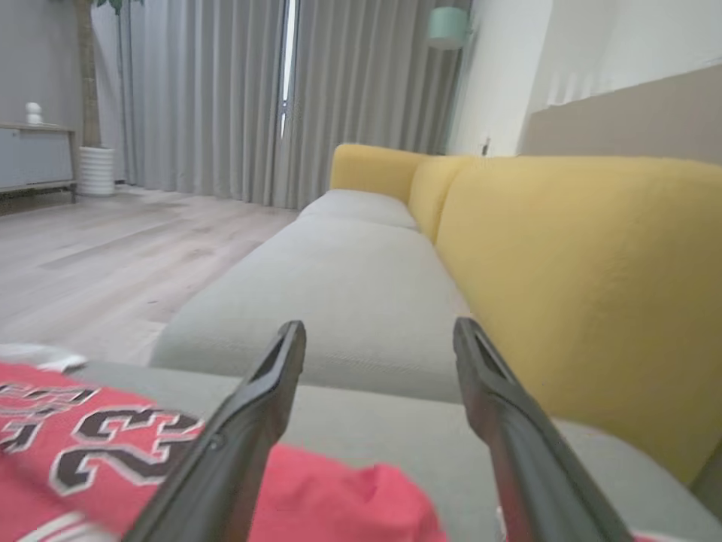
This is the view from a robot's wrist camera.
(1) What's the range from the camera to point x=137, y=89?
Solution: 3398 mm
(2) What's the range from the camera to point x=168, y=135?
Solution: 3499 mm
(3) What's the range from the camera to point x=571, y=211?
Solution: 555 mm
(4) What's the range from the camera to point x=471, y=303?
Solution: 892 mm
(5) What's the range from the camera to point x=280, y=365?
Solution: 90 mm
(6) What's the range from the camera to point x=211, y=454?
Solution: 64 mm
(7) What's the z-distance of point x=575, y=130 from the camera?
Solution: 1195 mm
(8) I need the actual distance from point x=280, y=365 to point x=471, y=303, not the on-screen one.
Solution: 855 mm
